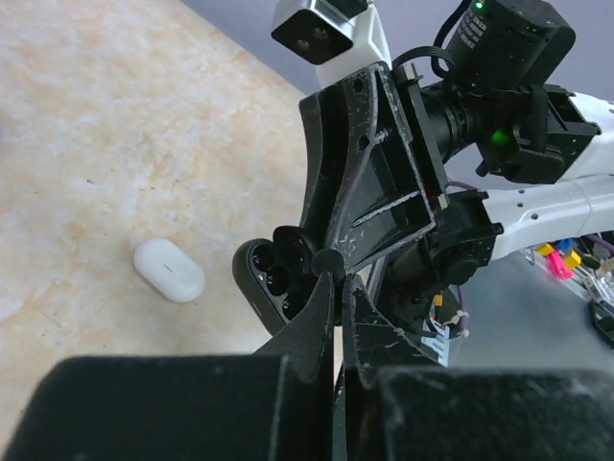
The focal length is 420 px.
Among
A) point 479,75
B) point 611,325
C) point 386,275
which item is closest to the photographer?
point 479,75

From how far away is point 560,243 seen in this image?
2.607 feet

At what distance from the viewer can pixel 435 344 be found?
1.649 ft

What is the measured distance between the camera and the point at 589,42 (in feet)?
1.821

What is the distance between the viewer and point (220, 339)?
381 mm

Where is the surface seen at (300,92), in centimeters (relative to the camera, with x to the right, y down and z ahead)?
(-0.9, -22.7, 68.6)

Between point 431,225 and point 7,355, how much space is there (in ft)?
0.985

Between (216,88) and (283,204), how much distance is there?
198 mm

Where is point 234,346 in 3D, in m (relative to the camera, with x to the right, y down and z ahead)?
(-0.065, 0.106, 0.385)

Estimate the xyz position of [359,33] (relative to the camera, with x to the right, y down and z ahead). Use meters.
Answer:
(0.032, -0.119, 0.248)

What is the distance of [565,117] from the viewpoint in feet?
1.059

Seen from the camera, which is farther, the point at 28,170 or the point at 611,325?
the point at 611,325

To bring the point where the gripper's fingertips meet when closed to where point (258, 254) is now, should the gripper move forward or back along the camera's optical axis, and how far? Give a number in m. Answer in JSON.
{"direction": "forward", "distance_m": 0.070}

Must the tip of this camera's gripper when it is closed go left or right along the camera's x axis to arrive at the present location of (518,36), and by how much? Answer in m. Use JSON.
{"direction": "right", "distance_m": 0.115}

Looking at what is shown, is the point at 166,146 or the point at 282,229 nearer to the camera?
the point at 282,229

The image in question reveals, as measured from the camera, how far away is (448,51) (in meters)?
0.275

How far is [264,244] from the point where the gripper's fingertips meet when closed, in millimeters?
79

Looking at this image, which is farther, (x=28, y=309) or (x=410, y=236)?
(x=28, y=309)

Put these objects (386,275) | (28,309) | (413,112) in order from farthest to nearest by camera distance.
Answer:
(386,275) > (28,309) > (413,112)

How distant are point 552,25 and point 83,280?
38.7 cm

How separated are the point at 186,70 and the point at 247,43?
16.4 centimetres

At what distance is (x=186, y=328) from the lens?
0.372m

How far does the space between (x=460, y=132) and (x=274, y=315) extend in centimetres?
18.1

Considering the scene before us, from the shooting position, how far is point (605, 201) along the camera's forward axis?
0.408m

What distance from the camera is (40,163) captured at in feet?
1.292

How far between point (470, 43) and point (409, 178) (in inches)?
3.98

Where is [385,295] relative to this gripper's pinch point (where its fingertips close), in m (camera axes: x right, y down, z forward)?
(0.083, 0.059, 0.351)
